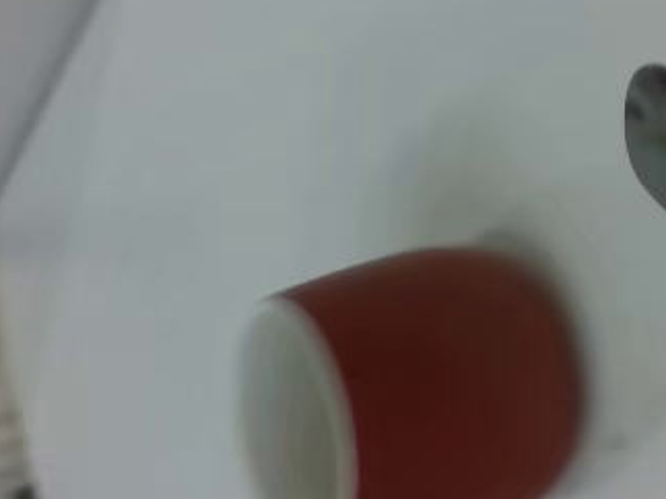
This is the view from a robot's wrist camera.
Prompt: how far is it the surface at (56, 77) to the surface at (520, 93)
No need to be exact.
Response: Approximately 0.46 m.

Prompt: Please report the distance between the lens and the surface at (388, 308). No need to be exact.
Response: Around 0.37 m.

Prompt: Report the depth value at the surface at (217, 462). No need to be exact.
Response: About 0.65 m from the camera.

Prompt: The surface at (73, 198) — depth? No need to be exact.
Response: About 0.80 m from the camera.

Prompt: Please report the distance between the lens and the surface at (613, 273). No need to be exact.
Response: 0.37 m or so.

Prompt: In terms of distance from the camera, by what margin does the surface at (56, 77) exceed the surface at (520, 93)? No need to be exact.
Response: 0.40 m behind.

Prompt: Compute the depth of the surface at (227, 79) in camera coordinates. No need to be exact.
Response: About 0.58 m.

